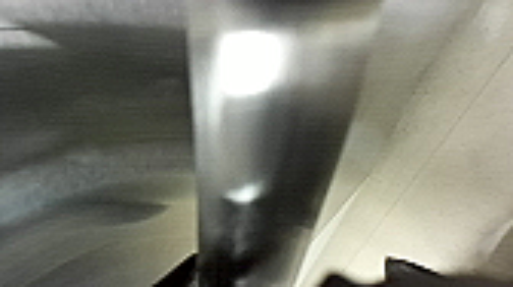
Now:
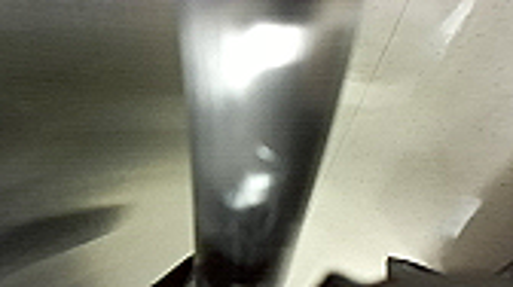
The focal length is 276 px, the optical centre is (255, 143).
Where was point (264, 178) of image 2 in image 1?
moved
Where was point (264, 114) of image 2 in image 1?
moved
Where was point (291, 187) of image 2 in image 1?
on the gripper
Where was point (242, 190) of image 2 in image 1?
moved
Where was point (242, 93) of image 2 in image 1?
moved
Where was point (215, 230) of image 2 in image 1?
on the gripper
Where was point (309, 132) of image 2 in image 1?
on the gripper
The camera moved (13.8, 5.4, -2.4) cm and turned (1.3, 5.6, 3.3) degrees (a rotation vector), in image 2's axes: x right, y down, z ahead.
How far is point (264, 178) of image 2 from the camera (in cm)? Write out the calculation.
In image 1: it moved, so can't triangulate
Depth: about 7.9 cm
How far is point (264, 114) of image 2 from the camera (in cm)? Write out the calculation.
In image 1: it moved, so can't triangulate
Depth: about 7.3 cm
